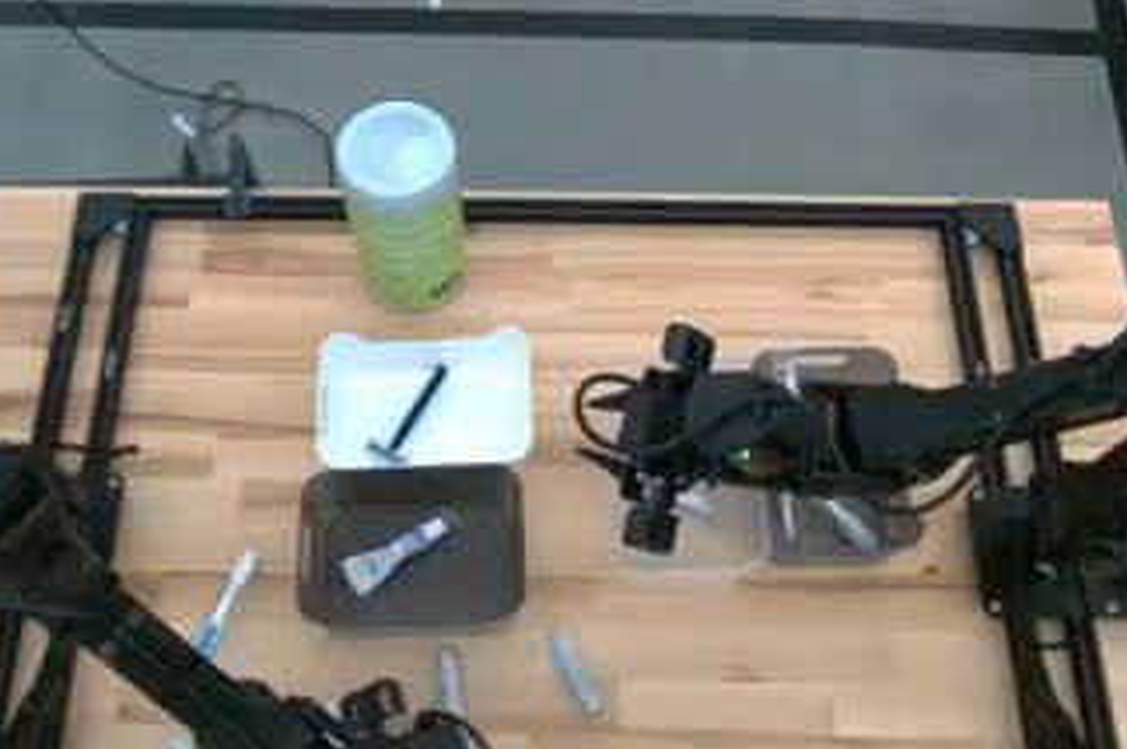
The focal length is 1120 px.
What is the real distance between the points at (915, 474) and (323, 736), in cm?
44.5
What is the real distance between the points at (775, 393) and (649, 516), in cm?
16.5
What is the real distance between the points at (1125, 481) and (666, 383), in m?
0.348
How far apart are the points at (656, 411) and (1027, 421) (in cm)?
25.1
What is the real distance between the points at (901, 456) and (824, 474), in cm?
5.3
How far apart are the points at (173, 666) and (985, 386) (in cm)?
55.7
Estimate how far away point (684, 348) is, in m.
0.885
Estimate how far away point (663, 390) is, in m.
0.894
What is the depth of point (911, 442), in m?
0.764
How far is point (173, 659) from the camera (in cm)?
69.1
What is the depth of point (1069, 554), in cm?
90.8
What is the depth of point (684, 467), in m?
0.852
